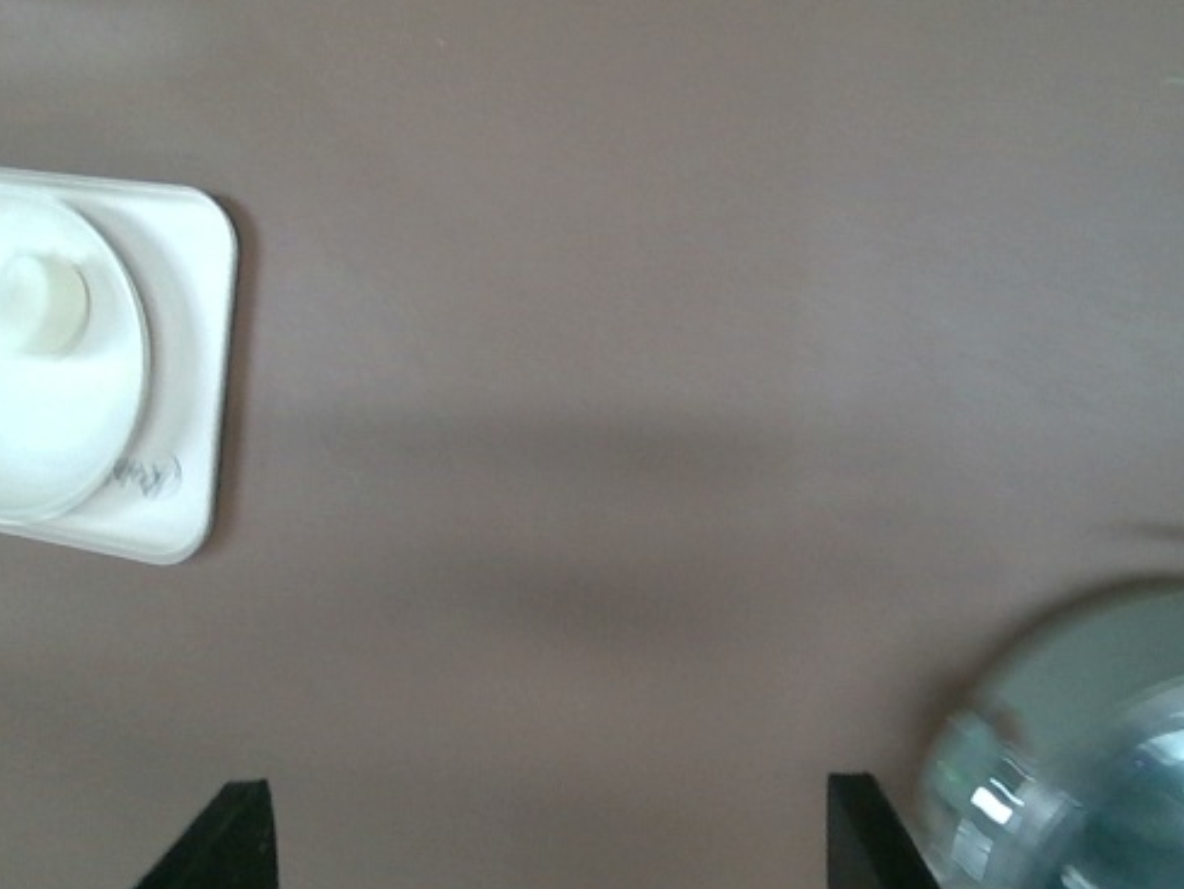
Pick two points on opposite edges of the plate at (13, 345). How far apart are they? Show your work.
Actual size: about 20.2 cm
Edge pixels: (12, 194), (12, 522)
Size in the image = 522 - 194 = 328 px
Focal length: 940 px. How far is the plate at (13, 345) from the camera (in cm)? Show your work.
Depth = focal length * actual size / size in the image = 940 * 20.2 / 328 = 57.9 cm
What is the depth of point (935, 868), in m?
0.386
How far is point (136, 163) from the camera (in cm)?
55.6
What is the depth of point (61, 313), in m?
0.569
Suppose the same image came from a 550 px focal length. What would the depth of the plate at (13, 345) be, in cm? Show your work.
Depth = focal length * actual size / size in the image = 550 * 20.2 / 328 = 33.9 cm
